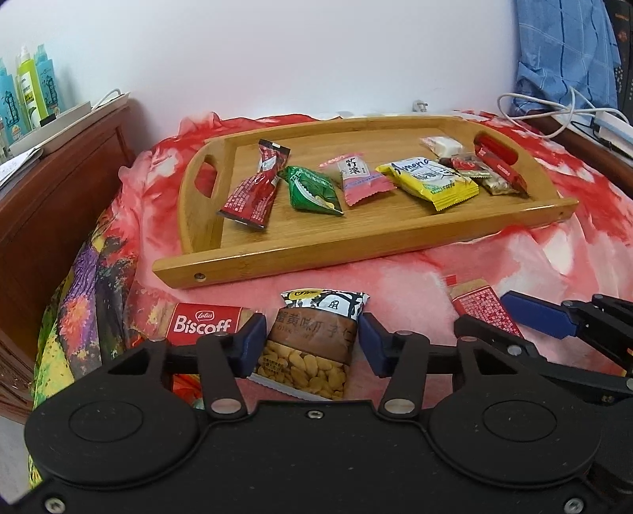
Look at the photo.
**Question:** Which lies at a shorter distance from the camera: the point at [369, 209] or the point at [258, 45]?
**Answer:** point at [369, 209]

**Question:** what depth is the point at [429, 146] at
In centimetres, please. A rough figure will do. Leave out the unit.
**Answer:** 33

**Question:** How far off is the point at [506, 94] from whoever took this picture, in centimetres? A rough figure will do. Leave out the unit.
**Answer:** 47

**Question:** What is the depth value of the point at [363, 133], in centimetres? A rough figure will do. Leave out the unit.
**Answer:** 38

